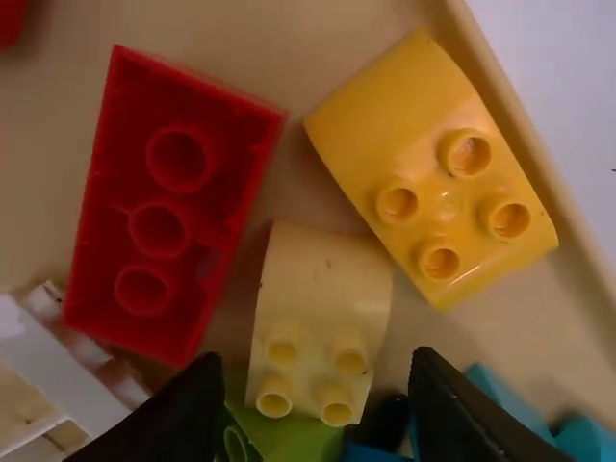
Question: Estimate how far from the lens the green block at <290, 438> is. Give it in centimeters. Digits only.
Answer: 10.0

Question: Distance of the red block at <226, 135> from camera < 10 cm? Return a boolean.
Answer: True

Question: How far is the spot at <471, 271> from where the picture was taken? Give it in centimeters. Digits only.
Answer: 8.3

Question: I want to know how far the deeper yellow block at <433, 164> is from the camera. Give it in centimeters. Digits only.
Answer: 7.5

